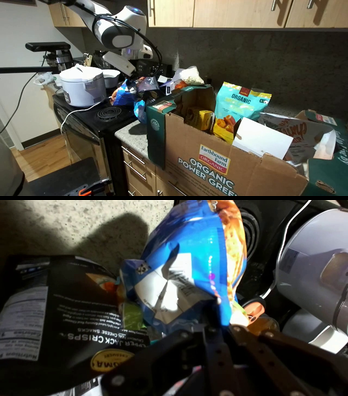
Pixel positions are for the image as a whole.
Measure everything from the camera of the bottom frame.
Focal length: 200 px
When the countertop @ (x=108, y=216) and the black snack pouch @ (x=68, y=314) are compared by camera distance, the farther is the countertop.
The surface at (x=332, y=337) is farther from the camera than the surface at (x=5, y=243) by 42.0 cm.
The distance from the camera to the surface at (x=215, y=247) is 13.6 cm.
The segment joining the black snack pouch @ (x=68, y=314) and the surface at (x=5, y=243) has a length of 19.4 cm.
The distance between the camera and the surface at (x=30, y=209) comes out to 31.8 cm.
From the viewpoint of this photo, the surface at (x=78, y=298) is 28.0 cm away.
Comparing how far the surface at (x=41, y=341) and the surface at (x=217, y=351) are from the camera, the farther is the surface at (x=41, y=341).
